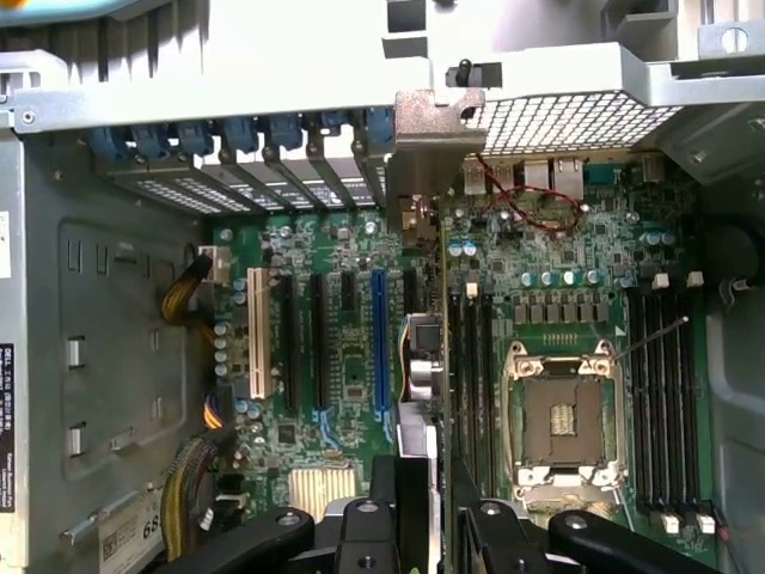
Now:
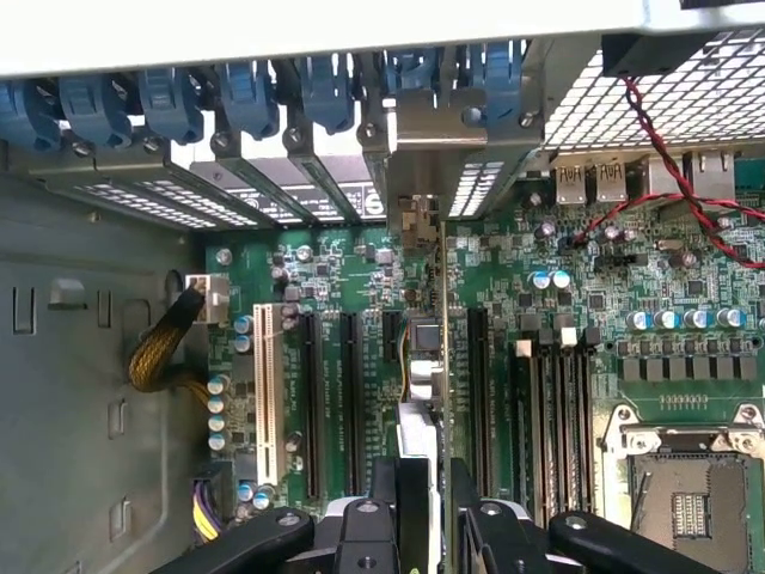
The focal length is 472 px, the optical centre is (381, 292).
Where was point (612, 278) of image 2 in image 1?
[509, 249]
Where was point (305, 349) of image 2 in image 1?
[285, 301]
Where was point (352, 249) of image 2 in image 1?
[320, 229]
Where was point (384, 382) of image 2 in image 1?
[343, 326]
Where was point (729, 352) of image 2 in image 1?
[592, 302]
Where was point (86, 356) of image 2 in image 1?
[135, 295]
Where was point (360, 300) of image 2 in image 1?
[326, 266]
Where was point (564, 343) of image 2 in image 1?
[468, 294]
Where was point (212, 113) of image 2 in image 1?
[219, 137]
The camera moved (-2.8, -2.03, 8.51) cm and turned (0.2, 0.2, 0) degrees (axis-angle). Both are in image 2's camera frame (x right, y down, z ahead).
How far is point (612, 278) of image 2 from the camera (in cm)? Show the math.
Match in image 1: (509, 249)
Lens distortion: small
Corrected for the turn = (509, 249) rotated by (-0.2, -0.2, 0) degrees = (507, 251)
Shift in x = 507 − 612 = -105 px
Pixels from centre = 507 − 381 = 126 px
Depth = (focal length × move right − pixels from centre × move ahead) / shift = (472 × (-2.8) − 126 × 8.51) / (-105) = (-1321.6 − 1072.26) / (-105) = -2393.86 / (-105) = 22.8 cm
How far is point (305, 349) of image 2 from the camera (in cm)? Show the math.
Match in image 1: (285, 301)
Lens distortion: small
Corrected for the turn = (285, 301) rotated by (-0.2, -0.2, 0) degrees = (283, 303)
Shift in y = 303 − 349 = -46 px
Pixels from centre = 303 − 292 = 11 px
Depth = (focal length × move down − pixels from centre × move ahead) / shift = (472 × (-2.03) − 11 × 8.51) / (-46) = (-958.16 − 93.61) / (-46) = -1051.77 / (-46) = 22.9 cm
